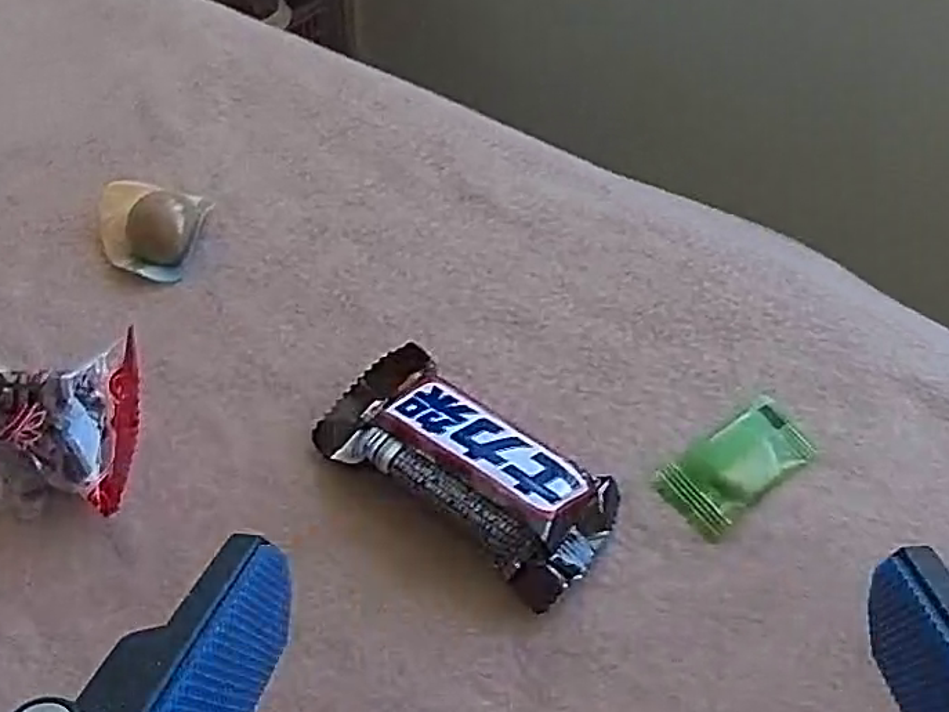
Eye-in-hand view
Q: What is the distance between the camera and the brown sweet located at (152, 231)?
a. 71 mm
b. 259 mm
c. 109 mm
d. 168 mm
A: b
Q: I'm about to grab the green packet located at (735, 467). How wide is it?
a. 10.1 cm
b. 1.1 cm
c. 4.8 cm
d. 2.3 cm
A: d
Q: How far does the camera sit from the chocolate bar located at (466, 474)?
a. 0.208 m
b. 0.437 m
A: a
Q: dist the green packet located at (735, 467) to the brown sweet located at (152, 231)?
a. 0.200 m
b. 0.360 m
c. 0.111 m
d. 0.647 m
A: a
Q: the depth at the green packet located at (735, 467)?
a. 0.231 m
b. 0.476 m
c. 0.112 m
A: a
